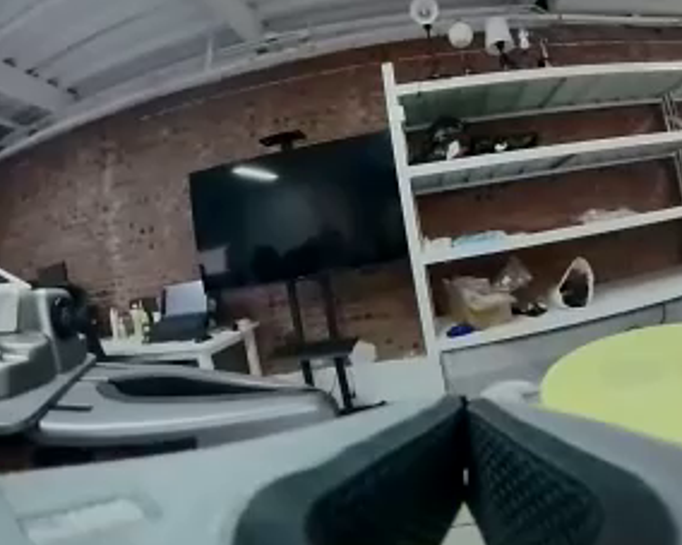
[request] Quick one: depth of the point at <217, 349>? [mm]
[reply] 2106 mm
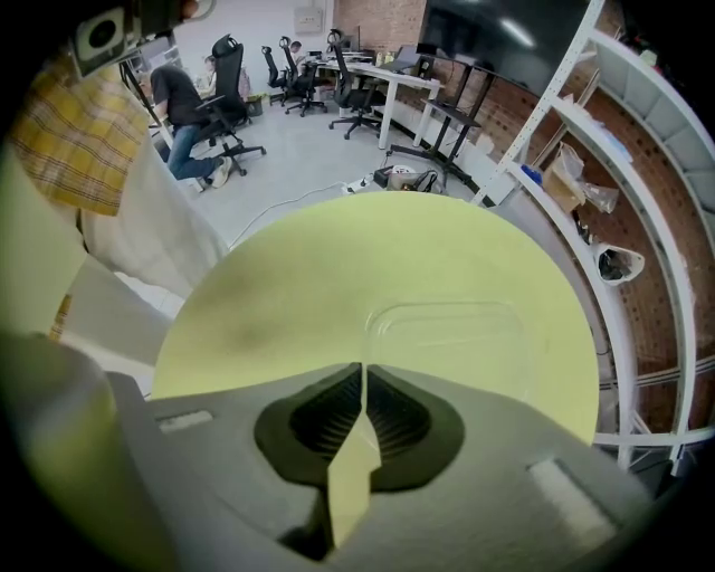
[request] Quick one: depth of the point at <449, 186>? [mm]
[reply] 1444 mm
